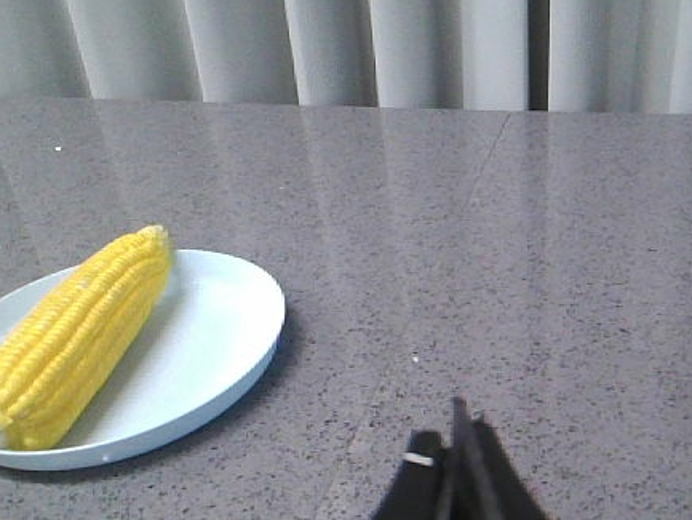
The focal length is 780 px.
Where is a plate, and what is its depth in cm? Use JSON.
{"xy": [202, 348], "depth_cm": 44.2}
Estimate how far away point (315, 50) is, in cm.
78.3
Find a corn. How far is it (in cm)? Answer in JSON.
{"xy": [35, 383], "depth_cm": 35.9}
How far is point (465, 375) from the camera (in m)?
0.41
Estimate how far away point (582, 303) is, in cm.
46.6
